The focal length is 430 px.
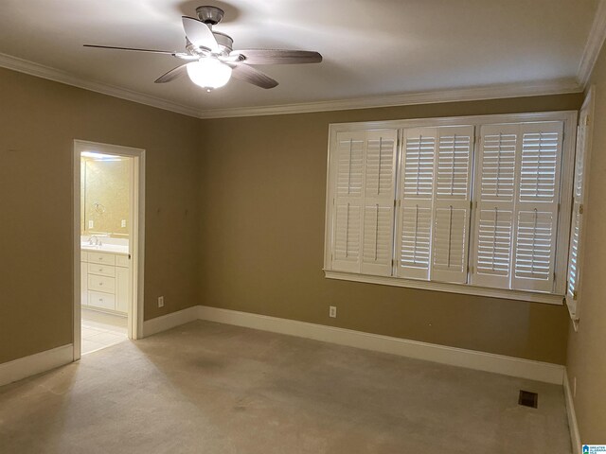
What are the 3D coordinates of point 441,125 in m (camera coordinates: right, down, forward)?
(1.26, -0.93, 3.95)

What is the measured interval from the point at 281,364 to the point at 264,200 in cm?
183

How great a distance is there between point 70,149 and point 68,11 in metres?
1.60

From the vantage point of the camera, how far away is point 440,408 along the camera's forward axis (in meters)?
3.17

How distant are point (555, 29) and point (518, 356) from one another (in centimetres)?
263

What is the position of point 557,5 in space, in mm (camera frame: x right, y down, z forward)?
(1256, -1097, 2145)

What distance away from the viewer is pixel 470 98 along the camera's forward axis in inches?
151

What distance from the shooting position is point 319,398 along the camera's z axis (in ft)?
10.8

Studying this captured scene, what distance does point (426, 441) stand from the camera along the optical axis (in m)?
2.73

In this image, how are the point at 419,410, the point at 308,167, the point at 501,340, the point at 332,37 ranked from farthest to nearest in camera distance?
1. the point at 308,167
2. the point at 501,340
3. the point at 419,410
4. the point at 332,37

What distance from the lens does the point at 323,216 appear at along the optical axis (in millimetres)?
4559

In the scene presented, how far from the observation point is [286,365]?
3.90 meters

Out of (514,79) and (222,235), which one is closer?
(514,79)

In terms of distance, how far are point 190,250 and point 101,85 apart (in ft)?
6.73

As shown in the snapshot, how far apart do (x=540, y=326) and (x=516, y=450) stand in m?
1.35

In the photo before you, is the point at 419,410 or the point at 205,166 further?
the point at 205,166

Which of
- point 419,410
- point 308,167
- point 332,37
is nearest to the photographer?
point 332,37

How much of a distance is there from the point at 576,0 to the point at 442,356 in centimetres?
303

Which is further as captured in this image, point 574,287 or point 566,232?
point 566,232

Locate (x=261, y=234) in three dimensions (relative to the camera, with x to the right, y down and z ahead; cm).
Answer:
(-47, 8, 491)

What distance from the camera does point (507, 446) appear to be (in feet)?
8.83

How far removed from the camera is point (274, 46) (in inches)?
114

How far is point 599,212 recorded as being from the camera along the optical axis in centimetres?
221
